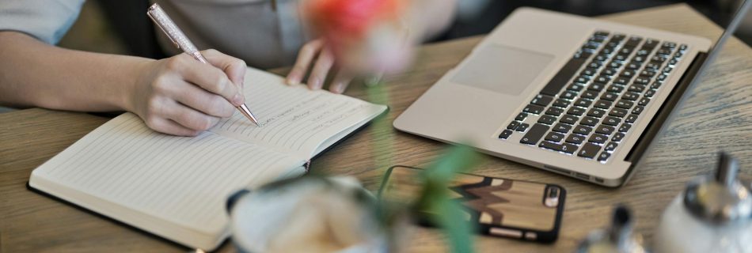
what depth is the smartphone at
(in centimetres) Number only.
95.8
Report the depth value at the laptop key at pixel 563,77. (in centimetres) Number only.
117.1
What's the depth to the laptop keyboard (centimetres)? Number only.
112.0
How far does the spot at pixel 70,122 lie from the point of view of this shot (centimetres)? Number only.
115.9
